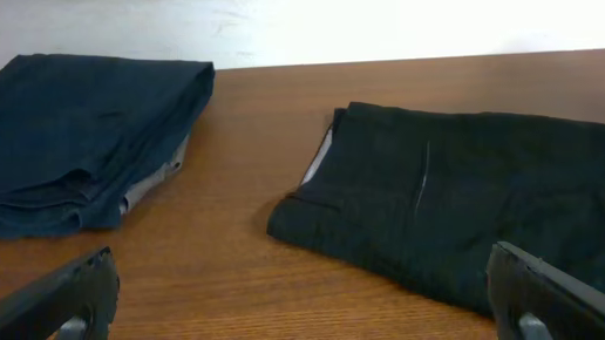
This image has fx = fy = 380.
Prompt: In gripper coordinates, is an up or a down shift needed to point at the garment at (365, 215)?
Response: down

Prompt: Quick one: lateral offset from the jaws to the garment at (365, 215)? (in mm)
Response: right 52

